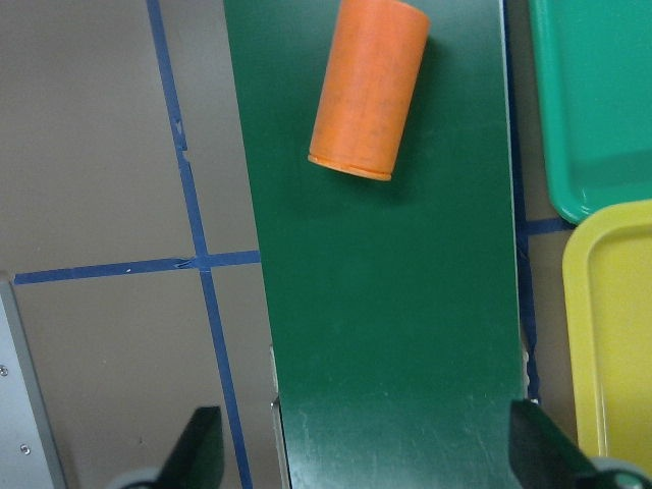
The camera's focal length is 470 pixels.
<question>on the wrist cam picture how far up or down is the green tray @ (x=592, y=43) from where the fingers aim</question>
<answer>172 mm up</answer>
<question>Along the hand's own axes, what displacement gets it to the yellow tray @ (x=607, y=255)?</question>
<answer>175 mm to the right, then 37 mm up, then 159 mm forward</answer>
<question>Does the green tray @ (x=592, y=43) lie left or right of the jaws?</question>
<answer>right</answer>
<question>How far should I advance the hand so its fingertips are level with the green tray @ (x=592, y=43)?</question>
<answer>approximately 148 mm</answer>
